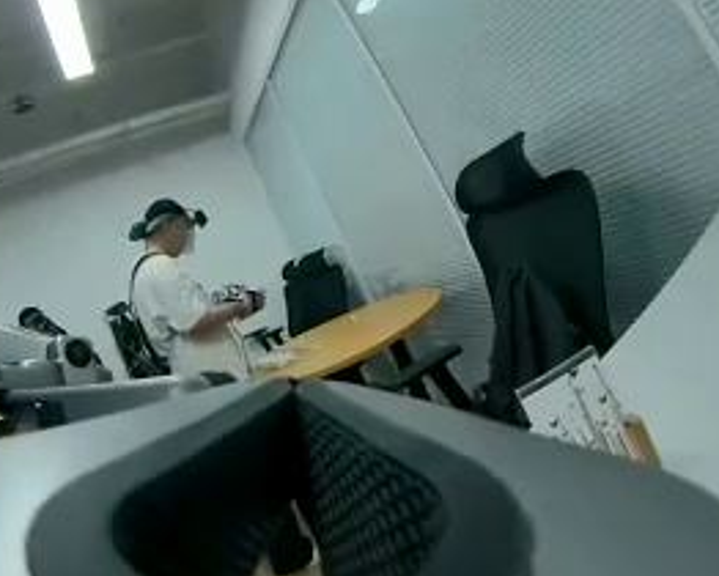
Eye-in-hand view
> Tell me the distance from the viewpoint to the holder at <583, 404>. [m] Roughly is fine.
0.40
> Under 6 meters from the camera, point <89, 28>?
Yep
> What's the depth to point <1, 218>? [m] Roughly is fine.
2.86
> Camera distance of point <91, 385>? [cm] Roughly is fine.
20
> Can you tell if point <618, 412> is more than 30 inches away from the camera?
Nope
